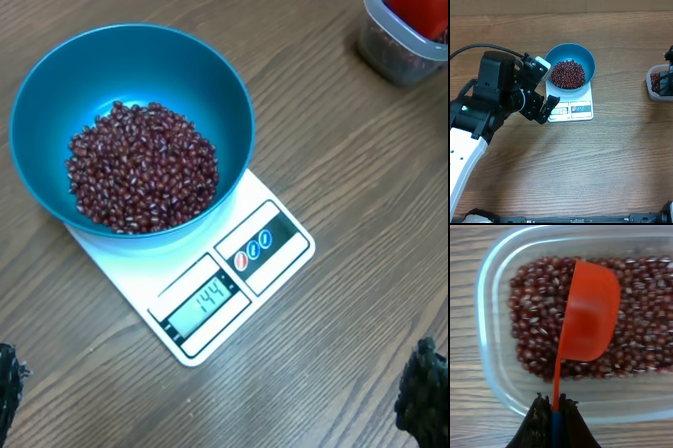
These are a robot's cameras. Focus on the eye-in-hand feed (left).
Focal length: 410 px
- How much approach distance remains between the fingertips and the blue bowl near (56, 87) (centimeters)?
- 25 centimeters forward.
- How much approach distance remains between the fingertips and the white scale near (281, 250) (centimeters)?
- 23 centimeters forward.
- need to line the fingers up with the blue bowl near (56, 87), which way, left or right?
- That's left.
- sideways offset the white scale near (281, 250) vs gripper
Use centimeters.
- It comes to 5 centimeters to the right.
